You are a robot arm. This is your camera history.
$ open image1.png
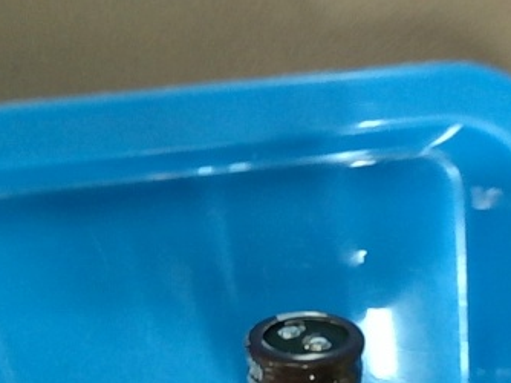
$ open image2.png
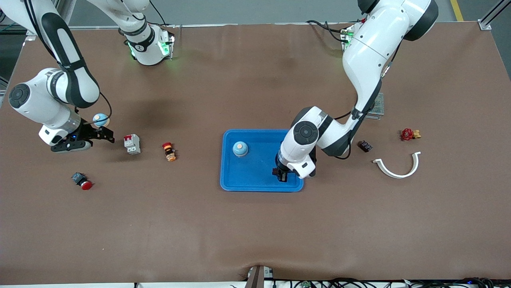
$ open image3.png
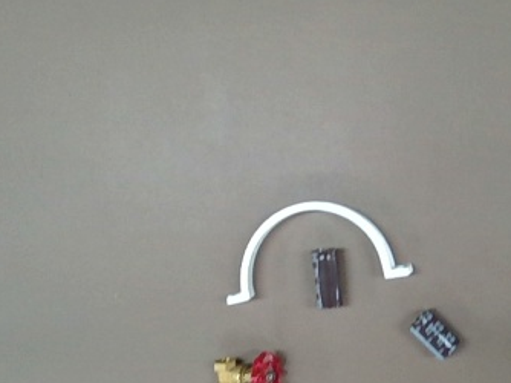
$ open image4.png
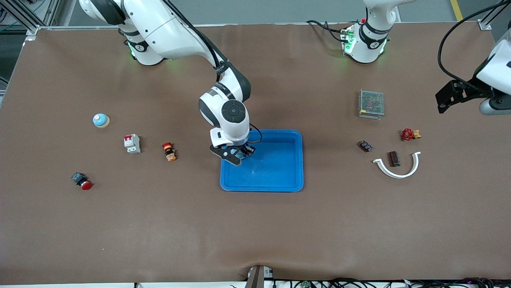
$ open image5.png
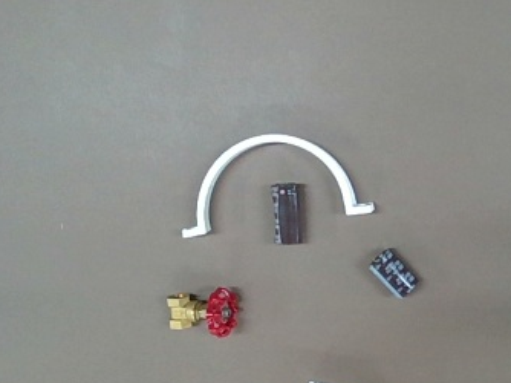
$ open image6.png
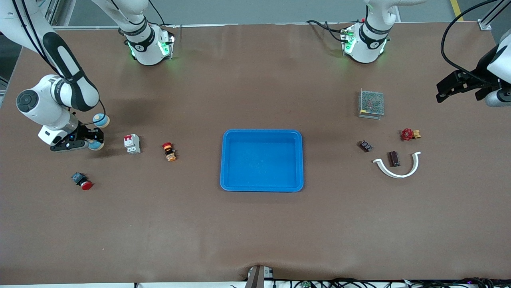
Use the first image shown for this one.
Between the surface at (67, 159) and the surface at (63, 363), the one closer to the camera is the surface at (67, 159).
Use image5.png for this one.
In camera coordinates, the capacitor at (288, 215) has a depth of 60.5 centimetres.
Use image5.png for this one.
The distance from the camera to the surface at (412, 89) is 59.6 centimetres.
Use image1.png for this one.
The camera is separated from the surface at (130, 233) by 17.9 centimetres.
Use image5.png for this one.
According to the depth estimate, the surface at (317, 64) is 61.4 centimetres from the camera.
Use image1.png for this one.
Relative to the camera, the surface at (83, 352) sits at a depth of 18.8 centimetres.
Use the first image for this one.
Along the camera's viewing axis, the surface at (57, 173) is 16.1 centimetres out.
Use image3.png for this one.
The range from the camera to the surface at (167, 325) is 68.8 centimetres.
